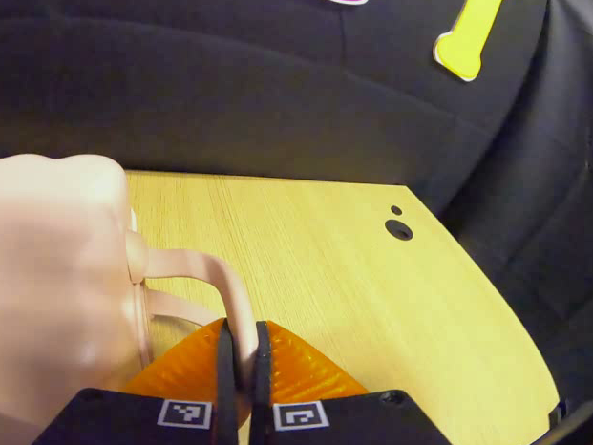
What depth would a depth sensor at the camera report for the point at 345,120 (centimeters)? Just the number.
40
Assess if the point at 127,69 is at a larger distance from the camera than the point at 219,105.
no
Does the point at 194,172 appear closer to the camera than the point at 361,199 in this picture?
yes
